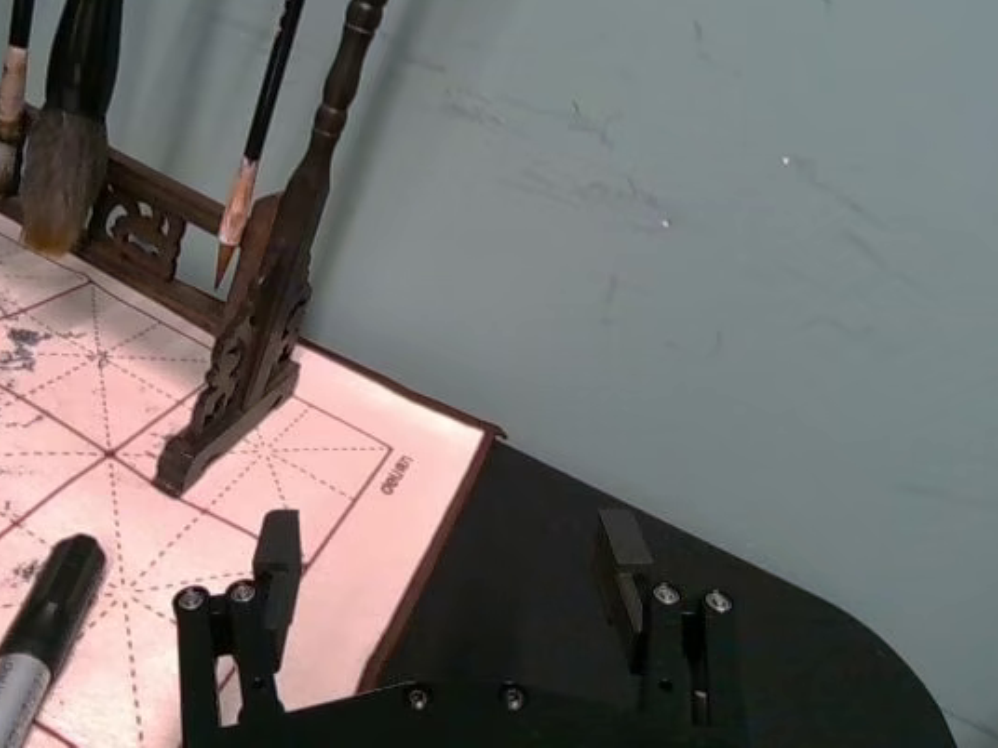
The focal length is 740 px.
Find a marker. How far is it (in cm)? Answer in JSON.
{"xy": [32, 654], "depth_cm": 21.4}
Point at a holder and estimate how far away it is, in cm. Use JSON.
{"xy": [144, 213], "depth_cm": 33.0}
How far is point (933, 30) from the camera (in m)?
0.318
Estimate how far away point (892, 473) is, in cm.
38.5
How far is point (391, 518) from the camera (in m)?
0.335
